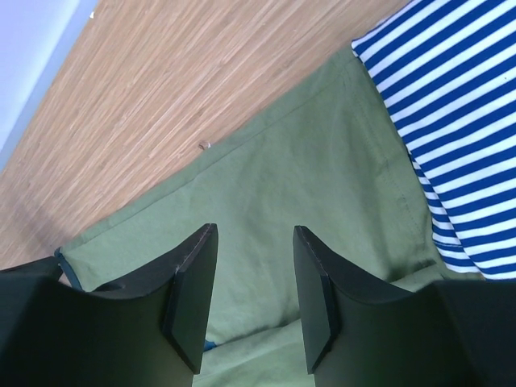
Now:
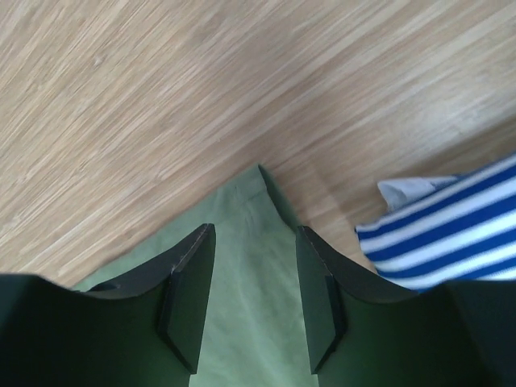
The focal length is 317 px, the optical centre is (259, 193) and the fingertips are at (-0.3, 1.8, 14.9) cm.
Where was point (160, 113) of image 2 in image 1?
[224, 12]
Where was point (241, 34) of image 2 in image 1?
out of view
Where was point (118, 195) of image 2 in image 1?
[195, 82]
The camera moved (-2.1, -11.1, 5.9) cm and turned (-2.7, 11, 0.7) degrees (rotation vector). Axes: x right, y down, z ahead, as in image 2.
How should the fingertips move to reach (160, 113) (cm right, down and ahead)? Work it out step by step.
Same point in image 1: (224, 12)
Lens distortion: small
Corrected for the turn = (224, 12) rotated by (2.7, -11, -0.7) degrees = (156, -16)
Parallax in y = -16 - 113 = -129 px
Pixels from centre = -16 - 193 = -209 px
Depth = (focal length * move down - pixels from centre * move ahead) / parallax = (317 * (-11.1) - (-209) * 5.9) / (-129) = (-3518.7 - (-1233.1)) / (-129) = -2285.6 / (-129) = 17.7 cm
Right of the camera = (x - centre x) * depth / focal length = (160 - 259) * 17.7 / 317 = -5.5 cm
Down from the camera = (y - centre y) * depth / focal length = (113 - 193) * 17.7 / 317 = -4.5 cm
From the fingertips = (right, down, depth) - fingertips = (-5.5, -4.5, 17.7) - (-0.3, 1.8, 14.9) = (-5.2, -6.3, 2.8) cm
Between the fingers? no
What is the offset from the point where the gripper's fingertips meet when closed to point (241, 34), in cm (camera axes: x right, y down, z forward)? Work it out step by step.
Same point in image 1: out of view, so can't triangulate
Depth by eye ~ 15.1 cm
Right of the camera = (x - centre x) * depth / focal length = (241 - 259) * 15.1 / 317 = -0.9 cm
Down from the camera = (y - centre y) * depth / focal length = (34 - 193) * 15.1 / 317 = -7.6 cm
From the fingertips = (right, down, depth) - fingertips = (-0.9, -7.6, 15.1) - (-0.3, 1.8, 14.9) = (-0.6, -9.4, 0.2) cm
Between the fingers? no
